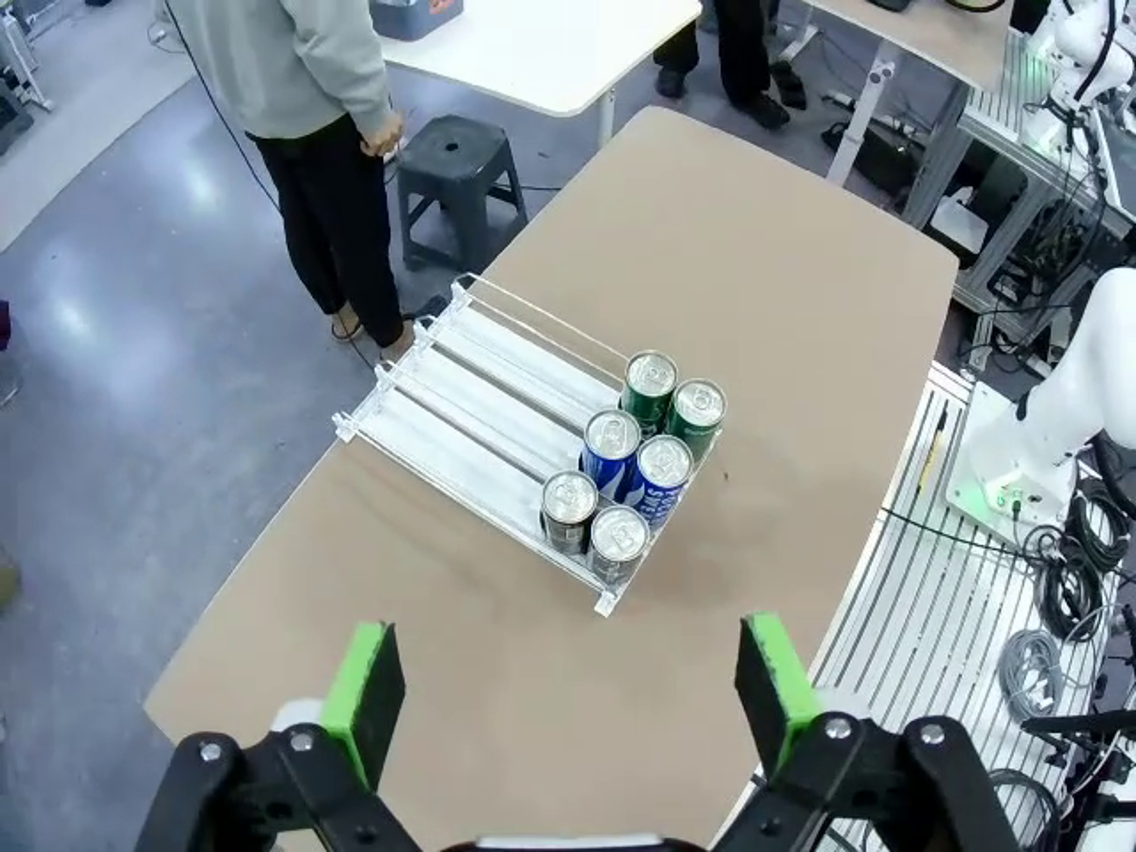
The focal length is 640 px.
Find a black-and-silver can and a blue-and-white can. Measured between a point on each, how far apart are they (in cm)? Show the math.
Black-and-silver can: at (622, 533), depth ~ 56.3 cm
Blue-and-white can: at (664, 462), depth ~ 57.4 cm
Offset in the image plane ~ 7.4 cm
Depth offset = 57.4 - 56.3 = 1.1 cm
Total distance = sqrt(offset in the image plane**2 + depth offset**2) = sqrt(7.4**2 + 1.1**2) = 7.5 cm
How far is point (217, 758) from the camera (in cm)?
8.3
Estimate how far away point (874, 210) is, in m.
0.931
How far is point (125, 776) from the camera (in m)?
1.240
